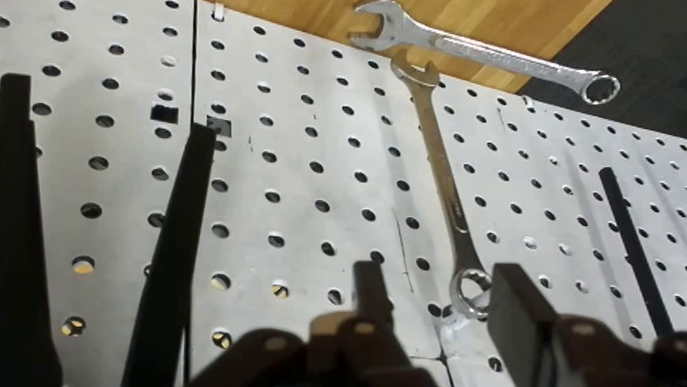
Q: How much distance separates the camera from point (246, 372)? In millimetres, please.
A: 114 mm.
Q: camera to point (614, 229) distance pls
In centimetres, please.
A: 41.0 cm.
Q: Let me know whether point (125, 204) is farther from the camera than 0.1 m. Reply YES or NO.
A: YES.
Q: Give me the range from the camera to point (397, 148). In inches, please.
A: 14.2 in.
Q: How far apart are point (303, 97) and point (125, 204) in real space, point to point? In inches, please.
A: 5.4 in.
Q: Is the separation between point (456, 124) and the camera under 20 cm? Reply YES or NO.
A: NO.
